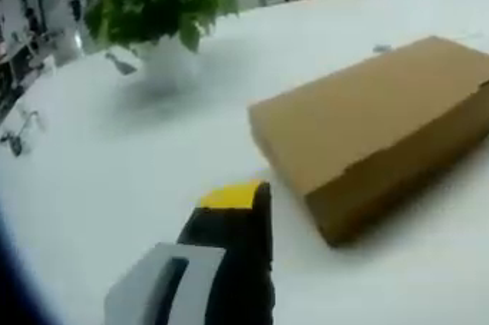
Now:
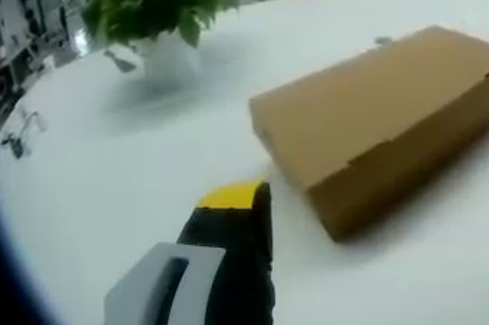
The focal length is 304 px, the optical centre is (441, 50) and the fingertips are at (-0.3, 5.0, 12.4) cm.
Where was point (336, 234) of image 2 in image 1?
[333, 240]
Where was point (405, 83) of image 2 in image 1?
[401, 93]
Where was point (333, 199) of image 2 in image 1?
[330, 206]
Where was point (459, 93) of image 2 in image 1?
[453, 104]
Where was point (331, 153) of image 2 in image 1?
[328, 160]
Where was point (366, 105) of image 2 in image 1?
[363, 113]
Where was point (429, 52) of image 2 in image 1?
[426, 61]
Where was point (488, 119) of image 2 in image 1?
[483, 128]
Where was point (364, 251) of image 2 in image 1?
[362, 256]
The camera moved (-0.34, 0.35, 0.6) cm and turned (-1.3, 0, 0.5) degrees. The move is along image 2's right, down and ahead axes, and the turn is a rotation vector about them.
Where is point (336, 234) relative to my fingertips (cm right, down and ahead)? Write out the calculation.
In image 1: (333, 240)
Lens distortion: too large to triangulate
Estimated depth ≈ 22.8 cm
Right of the camera ≈ -9.6 cm
Down from the camera ≈ 16.8 cm
From the fingertips = (right, down, depth) - fingertips = (-9.6, 16.8, 22.8) - (-0.3, 5.0, 12.4) = (-9.3, 11.8, 10.4) cm
Between the fingers? no
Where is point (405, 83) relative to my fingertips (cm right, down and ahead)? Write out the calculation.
In image 1: (401, 93)
Lens distortion: small
With the camera's turn undone = (401, 93) rotated by (1.3, 0, -0.5) degrees = (401, 86)
Shift in x = 401 - 405 = -4 px, too small to triangulate
Estimated depth ≈ 32.2 cm
Right of the camera = (x - centre x) × depth / focal length = (405 - 441) × 32.2 / 304 = -3.8 cm
Down from the camera = (y - centre y) × depth / focal length = (83 - 50) × 32.2 / 304 = 3.5 cm
From the fingertips = (right, down, depth) - fingertips = (-3.8, 3.5, 32.2) - (-0.3, 5.0, 12.4) = (-3.5, -1.5, 19.8) cm
Between the fingers? no
